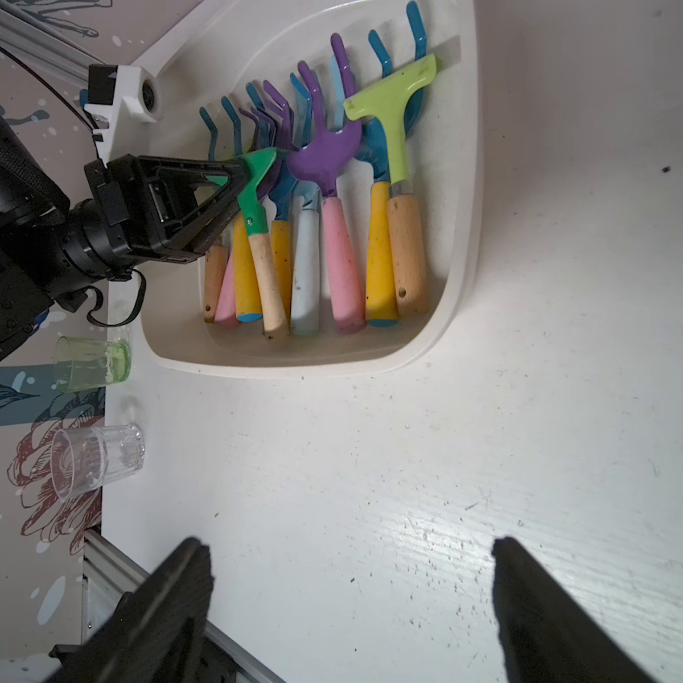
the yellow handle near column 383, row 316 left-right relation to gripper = right
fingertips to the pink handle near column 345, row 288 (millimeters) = 226
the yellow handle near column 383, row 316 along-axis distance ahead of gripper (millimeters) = 201
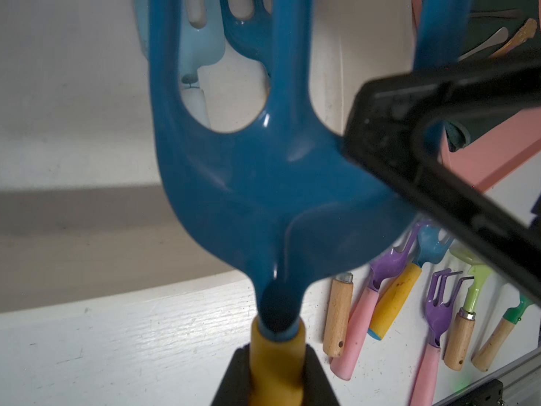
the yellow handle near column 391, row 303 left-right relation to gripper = right
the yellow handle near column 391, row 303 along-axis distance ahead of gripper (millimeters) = 164
